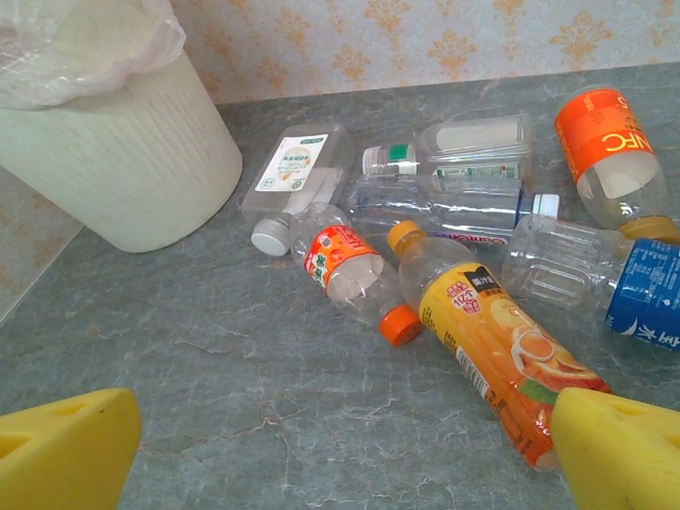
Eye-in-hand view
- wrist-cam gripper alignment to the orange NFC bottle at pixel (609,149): 205 mm right, then 4 mm up
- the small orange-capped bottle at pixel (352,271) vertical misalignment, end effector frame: 90 mm down
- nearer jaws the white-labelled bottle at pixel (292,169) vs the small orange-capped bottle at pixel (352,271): The small orange-capped bottle
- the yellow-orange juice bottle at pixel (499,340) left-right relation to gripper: Right
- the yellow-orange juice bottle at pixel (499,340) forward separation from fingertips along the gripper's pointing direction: 137 mm
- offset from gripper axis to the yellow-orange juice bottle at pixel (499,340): 96 mm right, then 89 mm down
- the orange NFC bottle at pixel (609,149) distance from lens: 319 mm
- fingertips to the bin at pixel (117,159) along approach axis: 353 mm
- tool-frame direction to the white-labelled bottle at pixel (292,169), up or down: Down
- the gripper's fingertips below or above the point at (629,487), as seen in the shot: Above
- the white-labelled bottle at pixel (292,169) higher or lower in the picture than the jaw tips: Higher
